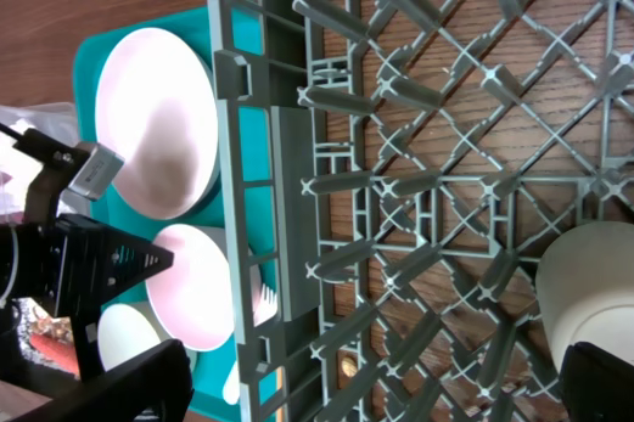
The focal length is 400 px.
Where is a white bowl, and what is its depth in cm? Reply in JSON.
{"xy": [156, 108], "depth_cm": 40.6}
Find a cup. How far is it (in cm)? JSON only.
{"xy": [618, 296], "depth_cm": 14.8}
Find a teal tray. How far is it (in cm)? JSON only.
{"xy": [186, 23], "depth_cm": 36.9}
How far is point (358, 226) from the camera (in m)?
0.31
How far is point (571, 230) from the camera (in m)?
0.22
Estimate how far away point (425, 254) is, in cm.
25.7
